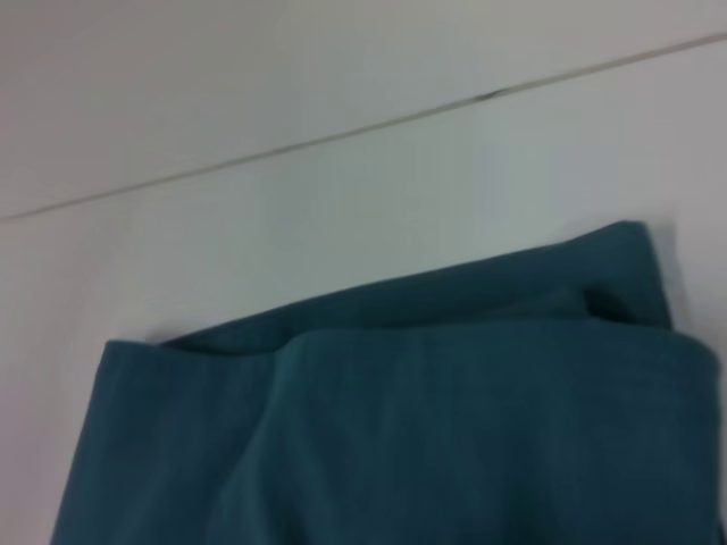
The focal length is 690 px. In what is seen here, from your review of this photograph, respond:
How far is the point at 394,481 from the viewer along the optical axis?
239mm

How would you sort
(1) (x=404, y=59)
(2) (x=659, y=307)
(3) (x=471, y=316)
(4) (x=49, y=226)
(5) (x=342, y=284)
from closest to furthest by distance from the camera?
(2) (x=659, y=307), (3) (x=471, y=316), (5) (x=342, y=284), (1) (x=404, y=59), (4) (x=49, y=226)

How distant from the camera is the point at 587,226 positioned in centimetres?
26.0

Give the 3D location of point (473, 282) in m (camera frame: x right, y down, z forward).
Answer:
(0.041, 0.003, 0.271)

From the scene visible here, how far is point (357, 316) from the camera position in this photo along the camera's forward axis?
11.42 inches

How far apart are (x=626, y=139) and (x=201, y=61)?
10.43 inches

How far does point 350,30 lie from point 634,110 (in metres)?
0.165

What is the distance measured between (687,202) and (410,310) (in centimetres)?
10.9

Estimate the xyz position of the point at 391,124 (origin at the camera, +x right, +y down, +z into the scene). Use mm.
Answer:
(10, -72, 328)

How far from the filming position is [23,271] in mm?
416

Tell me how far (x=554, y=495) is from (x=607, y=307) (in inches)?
2.69

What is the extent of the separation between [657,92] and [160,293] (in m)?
0.247

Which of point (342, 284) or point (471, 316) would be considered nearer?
point (471, 316)

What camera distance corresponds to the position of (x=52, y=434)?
34.8 cm

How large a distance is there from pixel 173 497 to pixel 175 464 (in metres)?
0.014

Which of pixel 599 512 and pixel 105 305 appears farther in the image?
pixel 105 305

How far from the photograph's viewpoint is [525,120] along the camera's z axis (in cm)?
29.2

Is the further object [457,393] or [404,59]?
[404,59]

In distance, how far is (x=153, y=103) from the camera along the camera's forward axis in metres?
0.426

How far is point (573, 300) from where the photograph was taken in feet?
0.807

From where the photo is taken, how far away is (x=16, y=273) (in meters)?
0.419

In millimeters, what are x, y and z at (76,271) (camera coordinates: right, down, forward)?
(-166, -2, 392)

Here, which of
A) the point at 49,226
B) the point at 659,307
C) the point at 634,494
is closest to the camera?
the point at 634,494
